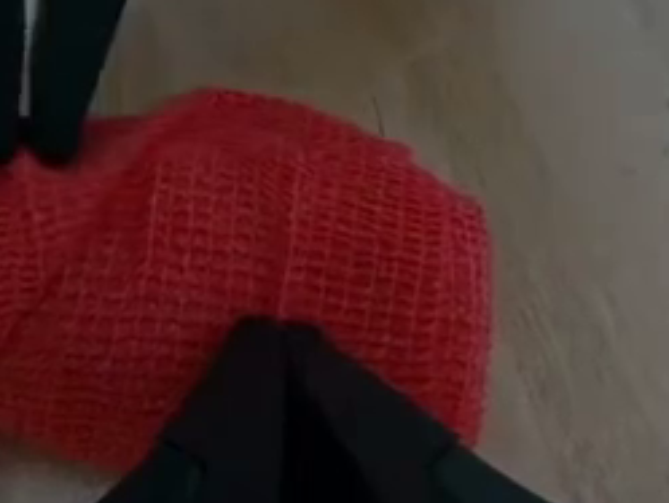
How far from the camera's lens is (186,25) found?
0.15 meters

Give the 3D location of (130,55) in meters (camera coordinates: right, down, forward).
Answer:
(-0.036, -0.035, 0.150)

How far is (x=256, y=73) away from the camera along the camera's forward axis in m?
0.15

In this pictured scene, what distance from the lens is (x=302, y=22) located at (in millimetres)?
157

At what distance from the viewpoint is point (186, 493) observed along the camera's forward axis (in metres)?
0.06

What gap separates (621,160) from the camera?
153 mm

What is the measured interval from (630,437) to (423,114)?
5.9 cm

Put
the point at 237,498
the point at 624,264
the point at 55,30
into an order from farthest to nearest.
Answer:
the point at 624,264
the point at 55,30
the point at 237,498

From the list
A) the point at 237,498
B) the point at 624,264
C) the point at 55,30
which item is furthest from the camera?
the point at 624,264

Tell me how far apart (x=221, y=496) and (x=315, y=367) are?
0.03m

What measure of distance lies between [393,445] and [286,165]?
0.05 meters

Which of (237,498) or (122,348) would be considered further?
(122,348)

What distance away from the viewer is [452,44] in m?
0.16

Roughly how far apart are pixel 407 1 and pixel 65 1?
7.8cm

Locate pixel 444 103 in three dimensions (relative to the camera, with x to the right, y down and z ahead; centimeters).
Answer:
(1.8, -2.5, 15.3)

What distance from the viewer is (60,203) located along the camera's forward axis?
4.21 inches

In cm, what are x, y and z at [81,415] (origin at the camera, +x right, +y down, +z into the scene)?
(-3.2, 2.1, 10.8)

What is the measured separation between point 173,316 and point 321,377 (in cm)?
2.4

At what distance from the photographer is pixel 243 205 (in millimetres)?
110

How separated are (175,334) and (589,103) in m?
0.09

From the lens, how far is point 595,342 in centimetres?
14.0

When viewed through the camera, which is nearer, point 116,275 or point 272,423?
point 272,423

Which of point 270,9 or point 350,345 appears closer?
point 350,345
